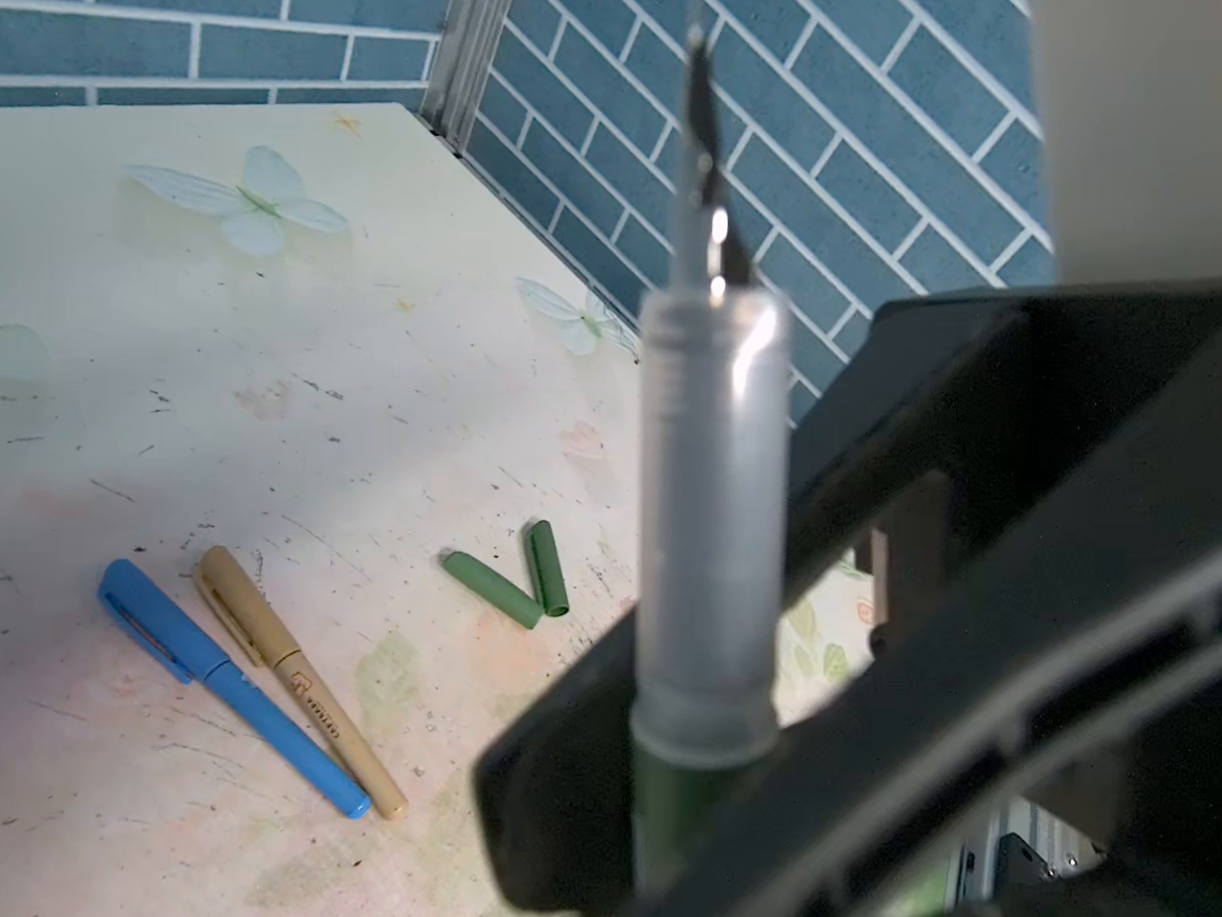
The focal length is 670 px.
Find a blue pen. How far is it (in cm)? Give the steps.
Location: (142, 607)
Edge pixels: (105, 574), (359, 817)
Size in pixels = sqrt((359 - 105)^2 + (817 - 574)^2) = 352 px
Actual size: about 13.4 cm
Depth = focal length * actual size / size in pixels = 670 * 13.4 / 352 = 25.5 cm
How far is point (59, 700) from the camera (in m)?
0.242
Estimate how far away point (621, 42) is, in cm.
55.0
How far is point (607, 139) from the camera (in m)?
0.591
